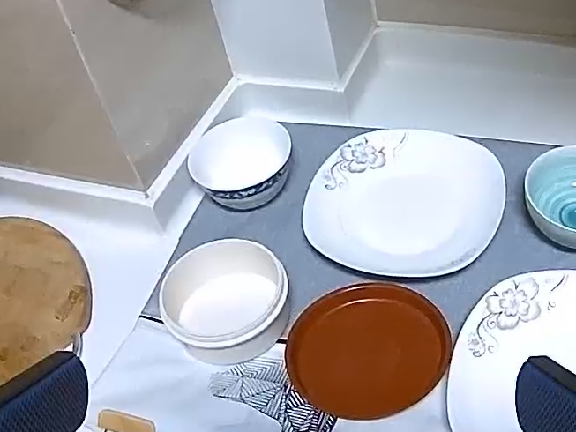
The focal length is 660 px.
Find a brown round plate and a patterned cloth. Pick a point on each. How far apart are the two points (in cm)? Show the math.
Brown round plate: at (366, 351), depth ~ 57.1 cm
Patterned cloth: at (220, 408), depth ~ 54.3 cm
Difference in the image plane ~ 13.4 cm
Depth difference = 57.1 - 54.3 = 2.8 cm
Straight-line distance = sqrt(difference in the image plane**2 + depth difference**2) = sqrt(13.4**2 + 2.8**2) = 13.7 cm
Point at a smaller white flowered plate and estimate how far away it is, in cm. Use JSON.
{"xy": [402, 200], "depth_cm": 69.1}
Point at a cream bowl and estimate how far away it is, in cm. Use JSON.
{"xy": [223, 303], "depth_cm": 62.8}
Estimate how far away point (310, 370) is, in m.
0.56
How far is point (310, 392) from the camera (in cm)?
54.8
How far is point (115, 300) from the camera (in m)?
0.68
